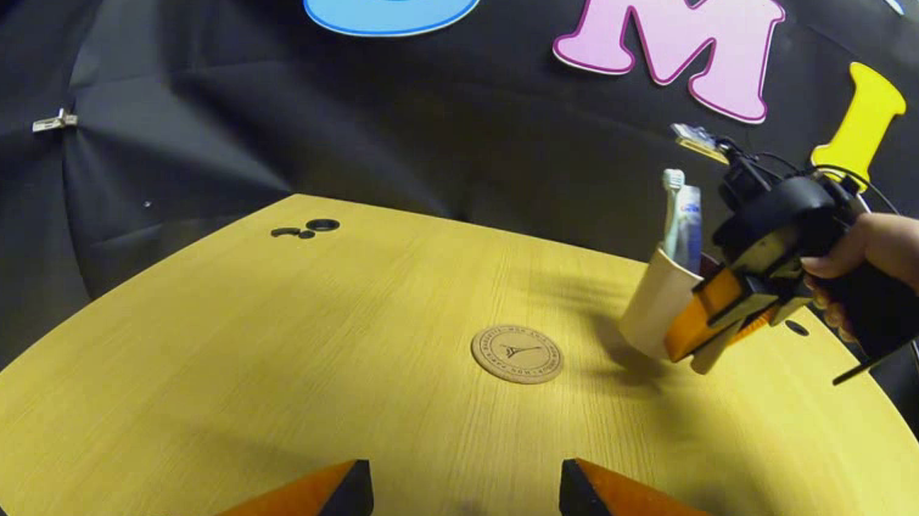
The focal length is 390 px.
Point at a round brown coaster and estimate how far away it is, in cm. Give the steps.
Pixel: (513, 349)
Endpoints: (472, 354), (559, 354)
Size in the image = 559 - 472 = 87 px
Physical size ≈ 8.2 cm
Depth = focal length × physical size / size in the image = 390 × 8.2 / 87 = 36.8 cm
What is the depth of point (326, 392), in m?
0.264
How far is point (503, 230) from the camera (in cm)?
63.1
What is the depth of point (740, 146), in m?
0.468
